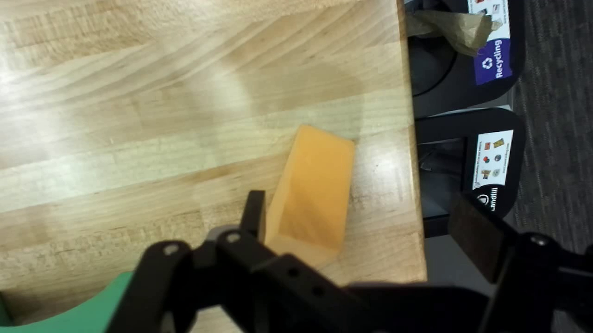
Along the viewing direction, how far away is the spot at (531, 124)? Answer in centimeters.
136.1
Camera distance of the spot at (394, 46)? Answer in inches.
8.2
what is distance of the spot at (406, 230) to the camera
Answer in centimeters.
24.5
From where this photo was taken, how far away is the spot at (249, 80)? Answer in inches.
8.2
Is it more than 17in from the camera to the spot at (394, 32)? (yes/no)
no
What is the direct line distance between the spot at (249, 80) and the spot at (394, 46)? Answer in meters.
0.092
